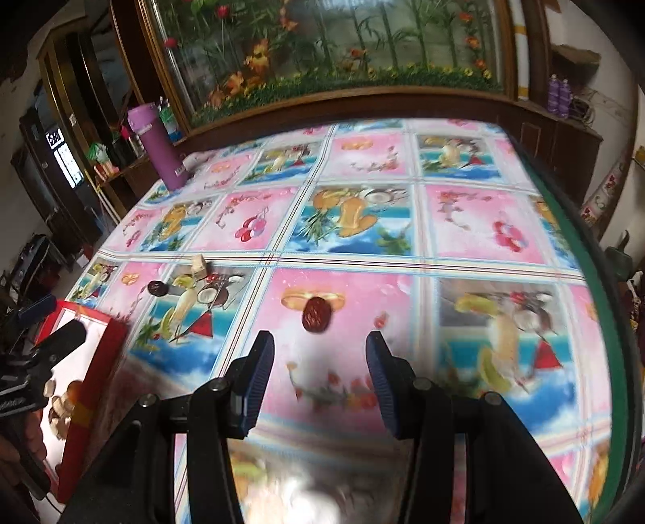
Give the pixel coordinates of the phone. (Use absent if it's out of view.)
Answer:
absent
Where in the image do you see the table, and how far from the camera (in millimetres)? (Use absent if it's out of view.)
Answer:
464,226, 219mm
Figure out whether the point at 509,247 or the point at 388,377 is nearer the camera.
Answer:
The point at 388,377 is nearer the lens.
